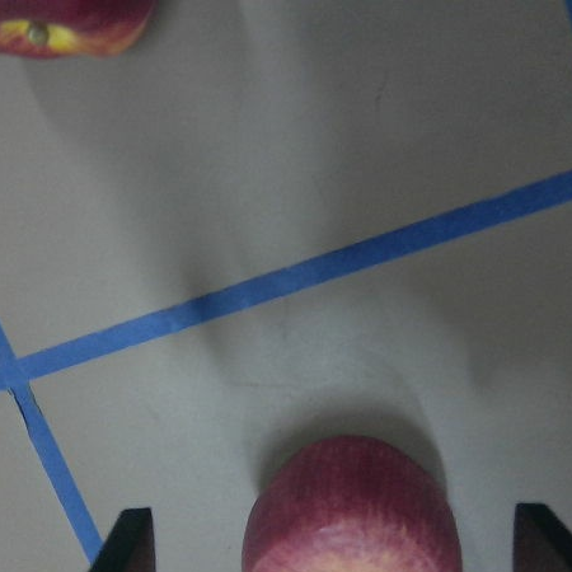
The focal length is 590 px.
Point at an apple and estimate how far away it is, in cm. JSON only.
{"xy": [352, 526], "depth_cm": 15.8}
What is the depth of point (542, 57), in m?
0.175
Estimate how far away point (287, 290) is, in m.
0.198
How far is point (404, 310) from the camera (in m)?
0.196
